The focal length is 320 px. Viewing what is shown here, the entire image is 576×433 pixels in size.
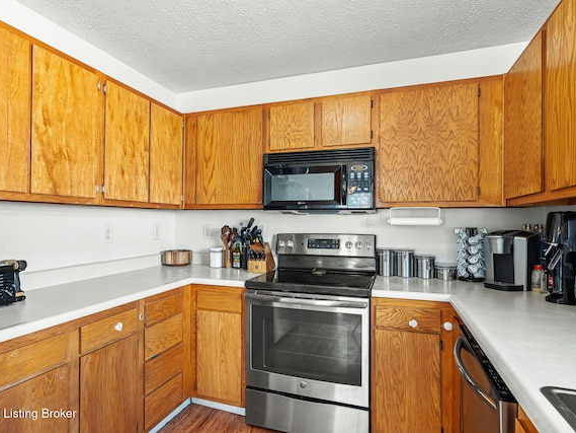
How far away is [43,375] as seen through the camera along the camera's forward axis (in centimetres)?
127

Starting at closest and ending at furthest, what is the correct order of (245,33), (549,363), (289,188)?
1. (549,363)
2. (245,33)
3. (289,188)

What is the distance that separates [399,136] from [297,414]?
1.81 metres

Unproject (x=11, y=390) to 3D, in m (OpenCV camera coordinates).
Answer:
(-1.00, 0.63, 1.16)

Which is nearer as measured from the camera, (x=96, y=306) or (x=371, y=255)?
(x=96, y=306)

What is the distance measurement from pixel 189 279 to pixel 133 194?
0.67m

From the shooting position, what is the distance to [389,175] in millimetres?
2089

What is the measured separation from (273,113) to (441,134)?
114cm

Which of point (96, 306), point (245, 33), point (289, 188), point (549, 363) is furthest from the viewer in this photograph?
point (289, 188)

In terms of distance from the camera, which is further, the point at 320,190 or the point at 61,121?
the point at 320,190

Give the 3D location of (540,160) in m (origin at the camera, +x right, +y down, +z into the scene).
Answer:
(1.08, -0.24, 1.39)

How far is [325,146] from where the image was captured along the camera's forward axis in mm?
2226

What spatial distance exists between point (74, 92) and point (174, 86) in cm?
108

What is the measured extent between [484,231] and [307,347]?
133 cm

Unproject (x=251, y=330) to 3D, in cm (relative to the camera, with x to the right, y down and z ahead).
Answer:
(-22, 70, 199)

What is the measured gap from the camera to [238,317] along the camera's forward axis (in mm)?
2059

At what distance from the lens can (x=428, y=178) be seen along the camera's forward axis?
201 centimetres

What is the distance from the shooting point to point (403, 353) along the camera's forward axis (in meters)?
1.75

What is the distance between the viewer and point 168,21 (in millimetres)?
1762

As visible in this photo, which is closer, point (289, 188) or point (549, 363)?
point (549, 363)

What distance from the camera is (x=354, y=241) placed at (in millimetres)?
2338

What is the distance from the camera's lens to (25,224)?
175 centimetres

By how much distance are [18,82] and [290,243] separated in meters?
1.80
